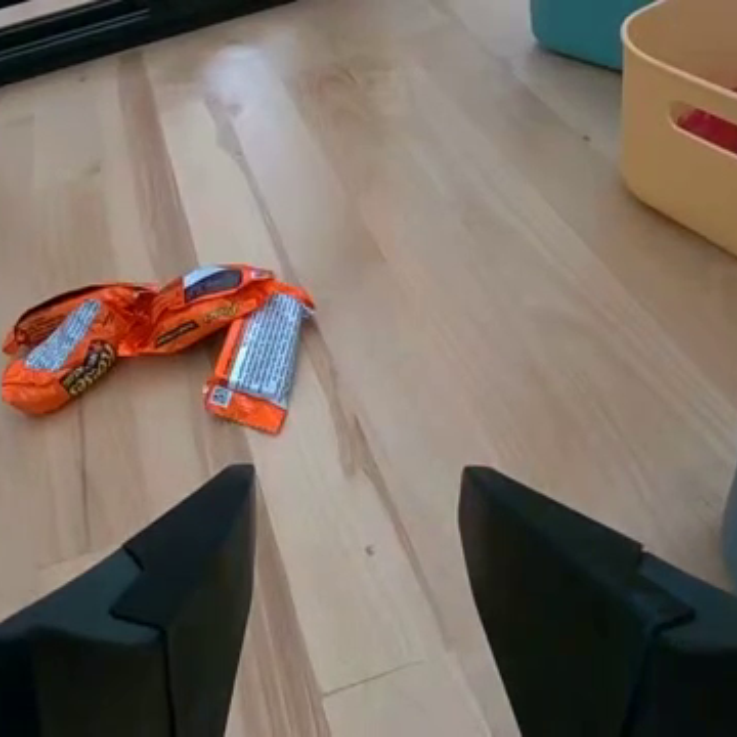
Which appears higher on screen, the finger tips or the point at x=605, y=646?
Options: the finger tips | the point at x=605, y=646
the finger tips

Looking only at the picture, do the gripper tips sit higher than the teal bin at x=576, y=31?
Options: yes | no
no

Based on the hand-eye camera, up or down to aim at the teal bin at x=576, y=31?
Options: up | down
up

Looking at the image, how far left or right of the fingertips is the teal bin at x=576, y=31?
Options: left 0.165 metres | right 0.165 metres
right 0.165 metres

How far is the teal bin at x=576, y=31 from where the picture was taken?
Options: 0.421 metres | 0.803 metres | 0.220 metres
0.421 metres

